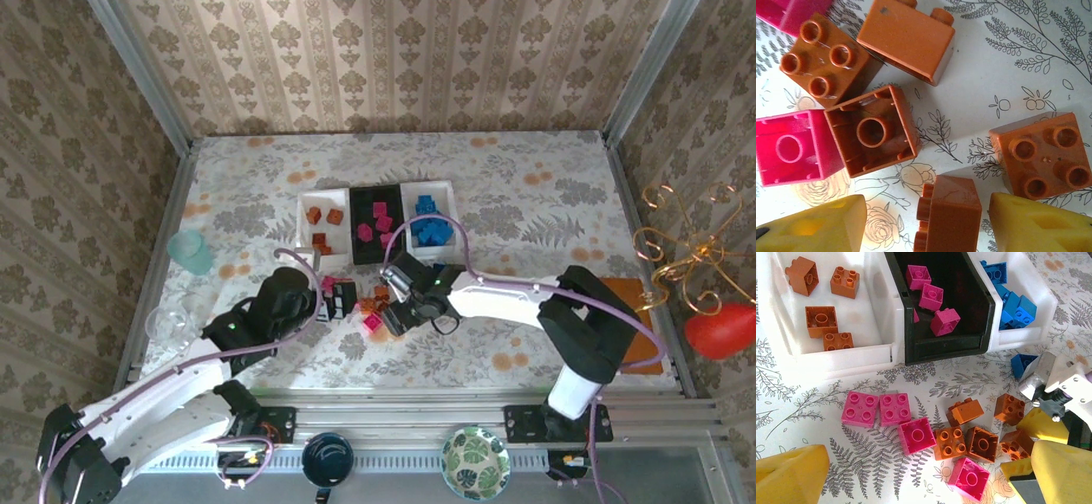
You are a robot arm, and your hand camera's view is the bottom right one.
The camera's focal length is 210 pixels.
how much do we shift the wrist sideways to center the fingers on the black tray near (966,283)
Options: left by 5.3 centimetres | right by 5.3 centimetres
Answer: right by 5.3 centimetres
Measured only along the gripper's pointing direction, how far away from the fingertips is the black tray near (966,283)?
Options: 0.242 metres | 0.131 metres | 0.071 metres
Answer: 0.242 metres
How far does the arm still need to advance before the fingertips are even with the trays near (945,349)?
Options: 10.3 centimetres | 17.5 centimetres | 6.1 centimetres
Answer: 17.5 centimetres
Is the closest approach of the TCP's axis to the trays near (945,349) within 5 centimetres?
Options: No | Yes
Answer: Yes
